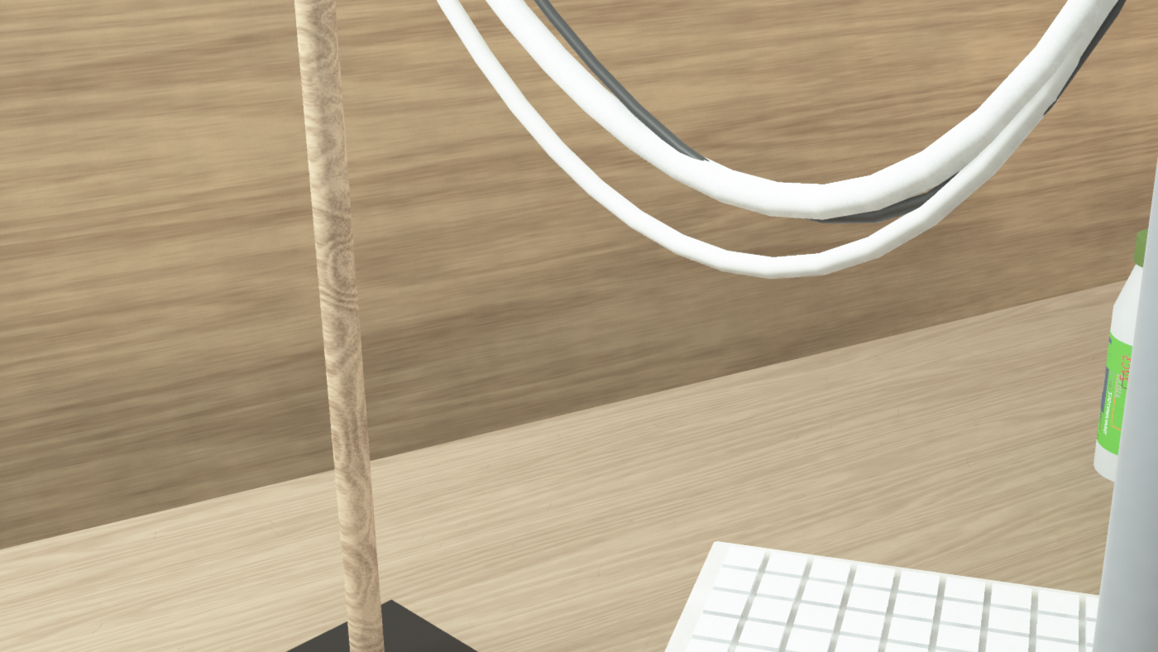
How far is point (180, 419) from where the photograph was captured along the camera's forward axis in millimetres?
844

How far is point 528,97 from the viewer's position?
882 millimetres

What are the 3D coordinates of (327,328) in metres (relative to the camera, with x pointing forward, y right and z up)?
(0.525, -0.089, -0.001)

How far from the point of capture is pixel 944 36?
1.017m

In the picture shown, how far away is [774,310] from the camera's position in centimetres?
102.5

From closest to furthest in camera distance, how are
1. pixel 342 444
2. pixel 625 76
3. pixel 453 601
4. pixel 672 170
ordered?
pixel 672 170 → pixel 342 444 → pixel 453 601 → pixel 625 76

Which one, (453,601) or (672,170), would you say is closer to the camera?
(672,170)

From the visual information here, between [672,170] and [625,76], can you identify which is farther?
[625,76]

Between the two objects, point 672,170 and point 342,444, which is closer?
point 672,170

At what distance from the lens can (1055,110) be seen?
108.9cm

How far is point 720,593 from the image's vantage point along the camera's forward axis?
0.629 meters

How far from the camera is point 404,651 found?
597mm

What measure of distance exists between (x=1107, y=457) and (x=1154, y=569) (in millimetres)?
469

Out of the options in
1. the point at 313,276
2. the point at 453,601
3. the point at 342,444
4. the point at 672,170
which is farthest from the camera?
the point at 313,276

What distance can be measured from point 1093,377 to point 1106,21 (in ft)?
2.020

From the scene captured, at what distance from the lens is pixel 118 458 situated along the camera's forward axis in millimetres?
834

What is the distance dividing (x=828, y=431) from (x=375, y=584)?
32.8 centimetres

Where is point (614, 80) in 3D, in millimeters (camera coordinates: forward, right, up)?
(400, 9, 66)

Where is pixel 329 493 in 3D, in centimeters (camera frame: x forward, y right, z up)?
(75.4, -12.7, -8.5)

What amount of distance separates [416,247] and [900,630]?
1.299 feet

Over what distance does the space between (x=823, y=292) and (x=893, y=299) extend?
0.066 meters

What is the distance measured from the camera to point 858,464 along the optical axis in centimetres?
77.4

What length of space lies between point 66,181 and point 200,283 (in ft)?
0.303
